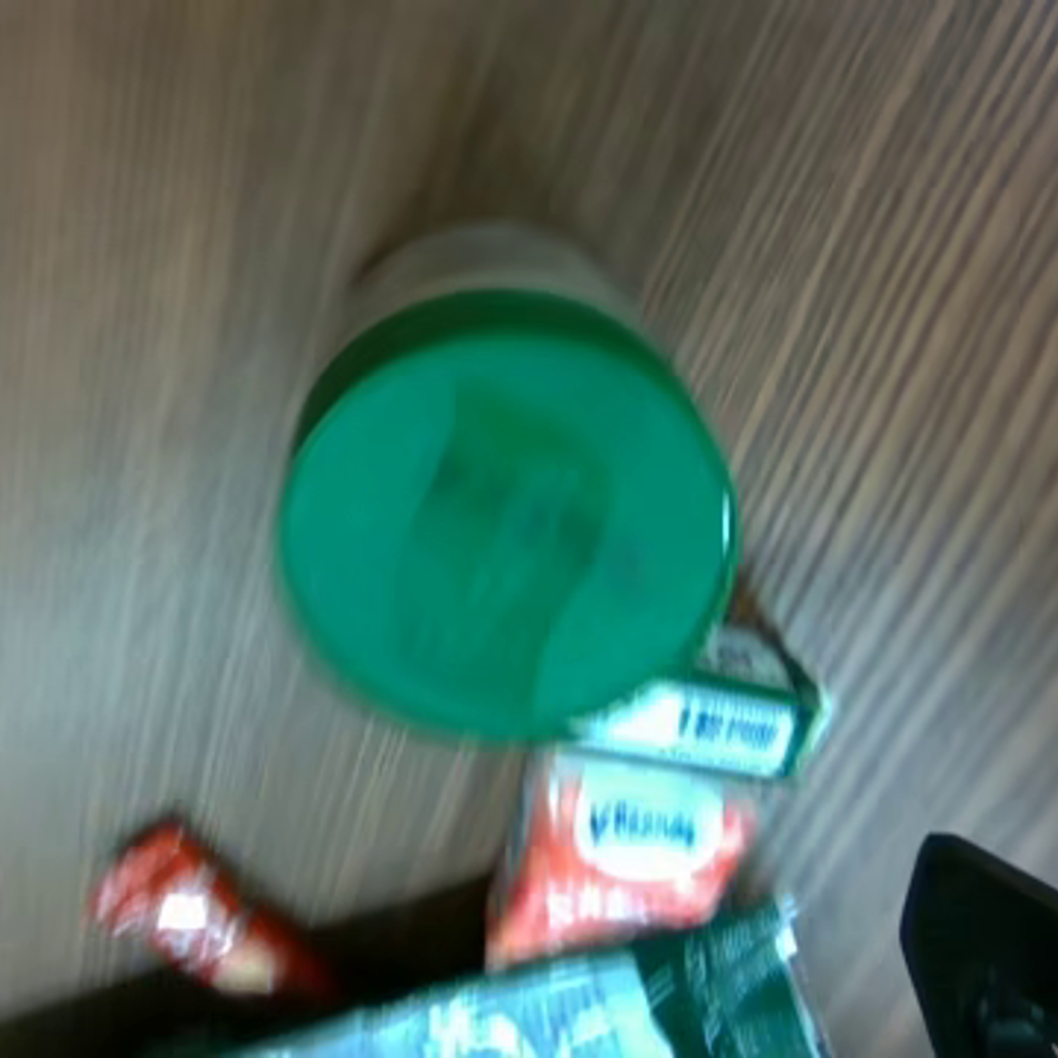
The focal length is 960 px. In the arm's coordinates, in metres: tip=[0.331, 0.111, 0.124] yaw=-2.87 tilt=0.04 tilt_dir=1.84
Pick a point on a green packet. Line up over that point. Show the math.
Green packet: at (686, 994)
Going straight down, the gripper lands at: (448, 617)
Error right in the image ≈ 0.063 m
Error up in the image ≈ -0.147 m
Image right, in the arm's axes = (cos(yaw), sin(yaw)) = (cos(-2.87), sin(-2.87)) = (-0.963, -0.268)
Image up, in the arm's axes = (-sin(yaw), cos(yaw)) = (0.268, -0.963)
Move = error right × image right + error up × image up = 0.063 × (-0.963, -0.268) + (-0.147) × (0.268, -0.963) = (-0.100, 0.125) m
New position = tip + move = (0.331, 0.111) + (-0.100, 0.125) = (0.231, 0.236) m
Distance to move = √((-0.100)² + 0.125²) = 0.160 m
Lined up to begin with (within 0.02 m)? 0.160 ≥ 0.02, so no
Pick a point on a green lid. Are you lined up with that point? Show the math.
Green lid: at (509, 504)
Going straight down, the gripper lands at: (448, 617)
Error right in the image ≈ 0.008 m
Error up in the image ≈ 0.017 m
Image right, in the arm's axes = (cos(yaw), sin(yaw)) = (cos(-2.87), sin(-2.87)) = (-0.963, -0.268)
Image up, in the arm's axes = (-sin(yaw), cos(yaw)) = (0.268, -0.963)
Move = error right × image right + error up × image up = 0.008 × (-0.963, -0.268) + 0.017 × (0.268, -0.963) = (-0.003, -0.019) m
New position = tip + move = (0.331, 0.111) + (-0.003, -0.019) = (0.328, 0.092) m
Distance to move = √((-0.003)² + (-0.019)²) = 0.019 m
Lined up (within 0.02 m)? 0.019 < 0.02, so yes
